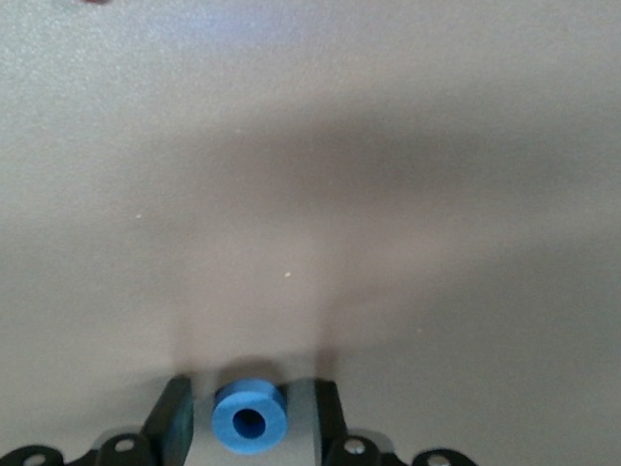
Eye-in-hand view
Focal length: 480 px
Query: How far does the camera sit from the point at [563, 296]? Use a full sentence.
Result: The depth of the point at [563, 296] is 15.3 centimeters.
Query: How far does the camera sit from the point at [479, 358]? Use a full sentence.
Result: The depth of the point at [479, 358] is 15.8 centimeters.
Query: How far does the camera sit from the point at [596, 61]? Use a full sentence.
Result: The depth of the point at [596, 61] is 13.3 centimeters.
Query: How far does the camera sit from the point at [28, 79]? Use a full sentence.
Result: The depth of the point at [28, 79] is 12.8 centimeters.
Query: How far does the camera sit from the point at [439, 335]? Use a full sentence.
Result: The depth of the point at [439, 335] is 15.5 centimeters.
Query: How far does the camera sit from the point at [320, 408]? Use a full sentence.
Result: The depth of the point at [320, 408] is 13.7 centimeters.
Query: What depth would a depth sensor at the camera report for the point at [111, 9]? Use a full sentence.
Result: The image puts the point at [111, 9] at a depth of 12.4 centimeters.
